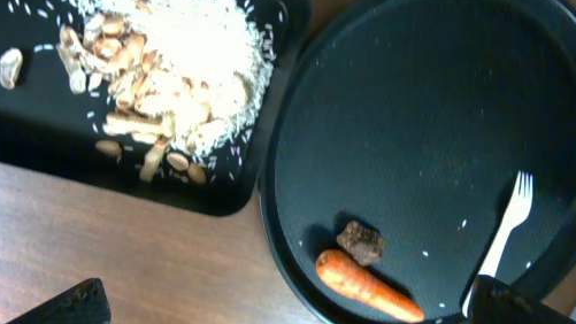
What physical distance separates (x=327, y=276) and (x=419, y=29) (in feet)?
0.769

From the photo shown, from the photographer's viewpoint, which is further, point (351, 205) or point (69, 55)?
point (351, 205)

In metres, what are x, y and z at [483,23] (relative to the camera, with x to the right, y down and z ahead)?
(0.178, -0.126, 0.337)

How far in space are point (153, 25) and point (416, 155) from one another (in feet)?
0.830

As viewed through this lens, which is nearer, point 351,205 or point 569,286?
point 351,205

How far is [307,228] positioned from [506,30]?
260mm

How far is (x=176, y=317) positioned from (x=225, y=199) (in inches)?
4.79

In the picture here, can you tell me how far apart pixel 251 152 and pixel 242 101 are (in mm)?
43

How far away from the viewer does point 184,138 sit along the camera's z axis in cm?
30.7

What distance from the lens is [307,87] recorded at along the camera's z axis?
1.049 ft

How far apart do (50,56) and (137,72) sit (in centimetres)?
6.4

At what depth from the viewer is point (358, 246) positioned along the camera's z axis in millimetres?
344

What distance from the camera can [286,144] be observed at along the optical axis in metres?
0.326

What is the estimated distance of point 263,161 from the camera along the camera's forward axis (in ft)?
1.035

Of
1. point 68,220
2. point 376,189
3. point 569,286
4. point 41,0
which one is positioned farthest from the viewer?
point 569,286

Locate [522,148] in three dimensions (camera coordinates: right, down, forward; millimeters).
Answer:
(236, -13, 370)

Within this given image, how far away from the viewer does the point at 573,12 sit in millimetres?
333

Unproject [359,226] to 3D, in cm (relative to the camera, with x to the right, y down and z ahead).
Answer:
(6.7, 6.1, 35.0)

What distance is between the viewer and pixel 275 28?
1.008ft

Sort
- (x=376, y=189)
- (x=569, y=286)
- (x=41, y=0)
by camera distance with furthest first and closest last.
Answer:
(x=569, y=286)
(x=376, y=189)
(x=41, y=0)

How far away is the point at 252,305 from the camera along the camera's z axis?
0.351 metres

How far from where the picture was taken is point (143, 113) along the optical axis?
0.978ft
